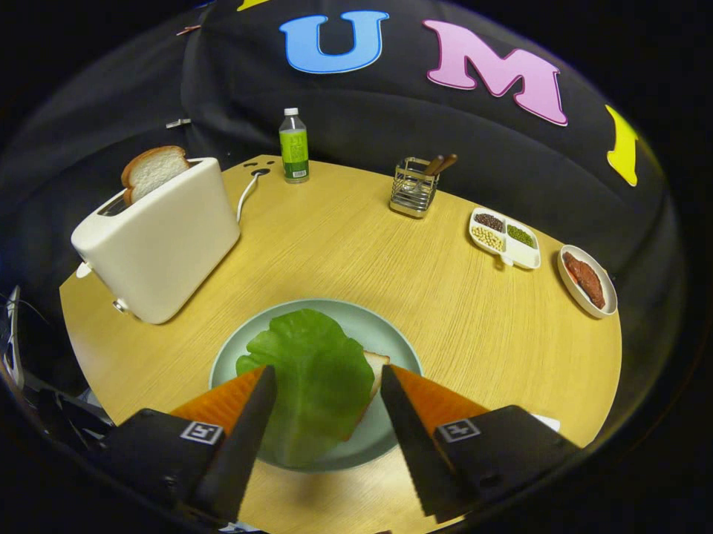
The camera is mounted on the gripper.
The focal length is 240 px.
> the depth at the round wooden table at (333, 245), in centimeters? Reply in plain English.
From the lens, the round wooden table at (333, 245) is about 37.1 cm away.
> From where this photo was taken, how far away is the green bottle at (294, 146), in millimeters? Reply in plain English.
The camera sees the green bottle at (294, 146) at a depth of 465 mm.
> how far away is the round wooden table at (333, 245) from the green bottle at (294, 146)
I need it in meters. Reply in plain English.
A straight line from the green bottle at (294, 146) to the round wooden table at (333, 245) would be 0.301 m long.
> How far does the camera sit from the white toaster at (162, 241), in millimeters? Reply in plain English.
Looking through the camera, the white toaster at (162, 241) is about 201 mm away.
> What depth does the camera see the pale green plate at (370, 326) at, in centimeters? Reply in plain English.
Measured from the camera, the pale green plate at (370, 326) is 24.5 cm away.
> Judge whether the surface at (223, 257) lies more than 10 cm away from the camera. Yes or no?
Yes.
